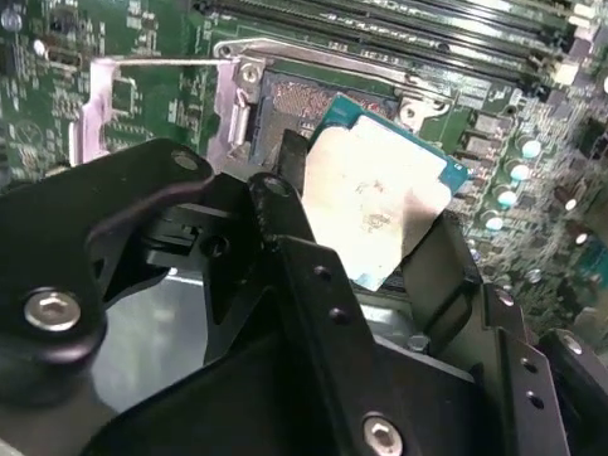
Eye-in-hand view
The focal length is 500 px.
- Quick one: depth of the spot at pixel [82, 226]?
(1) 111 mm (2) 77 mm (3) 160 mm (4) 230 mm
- 2
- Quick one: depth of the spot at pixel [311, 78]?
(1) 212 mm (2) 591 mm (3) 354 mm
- 1
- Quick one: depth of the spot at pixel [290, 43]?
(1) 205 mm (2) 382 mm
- 1
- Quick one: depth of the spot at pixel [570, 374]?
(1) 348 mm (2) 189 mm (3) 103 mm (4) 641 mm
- 3
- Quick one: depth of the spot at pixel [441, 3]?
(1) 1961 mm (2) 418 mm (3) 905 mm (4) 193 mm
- 4
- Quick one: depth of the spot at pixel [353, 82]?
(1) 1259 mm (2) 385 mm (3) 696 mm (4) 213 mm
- 4
